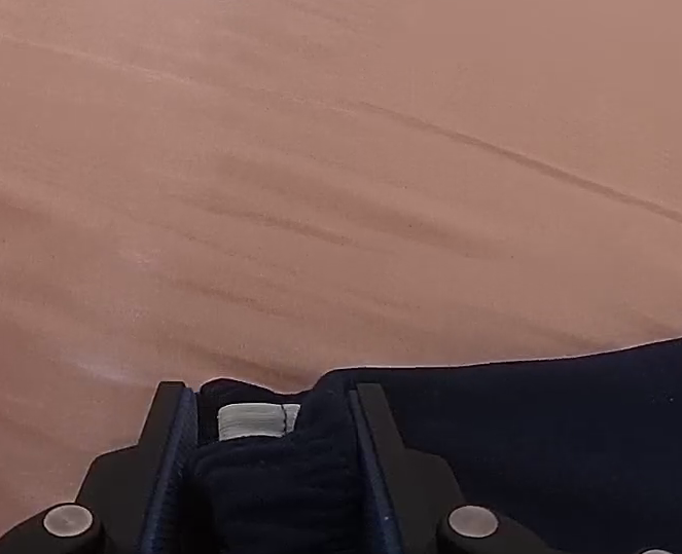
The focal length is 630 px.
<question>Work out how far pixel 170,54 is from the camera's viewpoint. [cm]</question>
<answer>about 21.7 centimetres</answer>
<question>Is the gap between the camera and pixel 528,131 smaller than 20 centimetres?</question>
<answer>no</answer>
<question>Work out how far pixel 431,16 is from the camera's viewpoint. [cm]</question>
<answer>about 25.9 centimetres</answer>
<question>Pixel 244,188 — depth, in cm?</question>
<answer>about 20.3 centimetres</answer>
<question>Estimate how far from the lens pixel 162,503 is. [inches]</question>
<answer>about 3.3 inches</answer>
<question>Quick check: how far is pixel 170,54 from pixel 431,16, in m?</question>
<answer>about 0.115 metres</answer>
